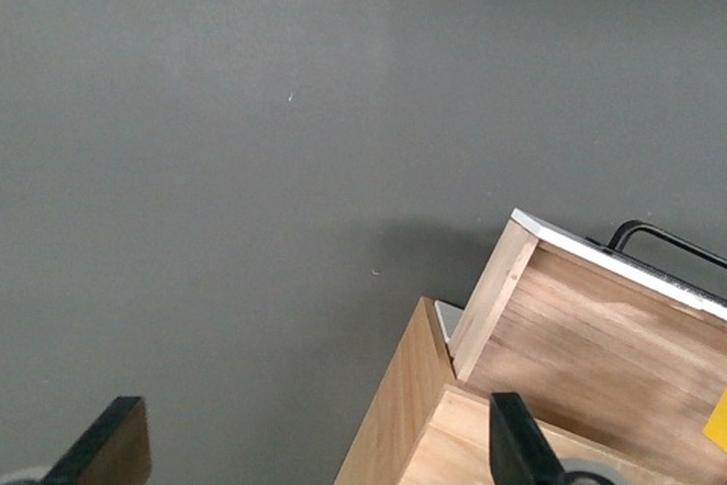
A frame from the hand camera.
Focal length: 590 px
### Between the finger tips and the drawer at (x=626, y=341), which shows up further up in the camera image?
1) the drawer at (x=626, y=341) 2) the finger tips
1

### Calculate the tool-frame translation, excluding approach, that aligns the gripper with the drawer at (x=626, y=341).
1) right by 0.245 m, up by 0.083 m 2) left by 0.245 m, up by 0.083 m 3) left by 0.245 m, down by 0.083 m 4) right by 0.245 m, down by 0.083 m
4

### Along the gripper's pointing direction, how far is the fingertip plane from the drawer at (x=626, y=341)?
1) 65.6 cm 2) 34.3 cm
2

